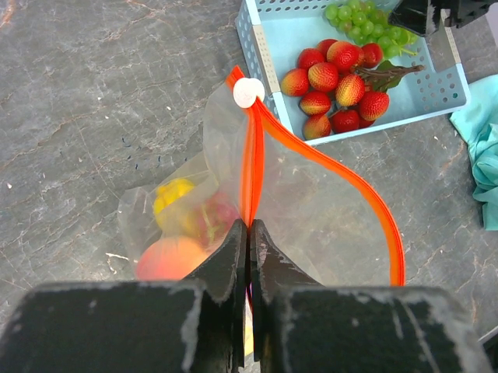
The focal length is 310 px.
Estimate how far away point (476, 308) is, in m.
0.484
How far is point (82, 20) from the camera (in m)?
0.360
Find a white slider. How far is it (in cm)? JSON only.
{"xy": [249, 92], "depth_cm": 15.4}
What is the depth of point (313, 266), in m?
0.406
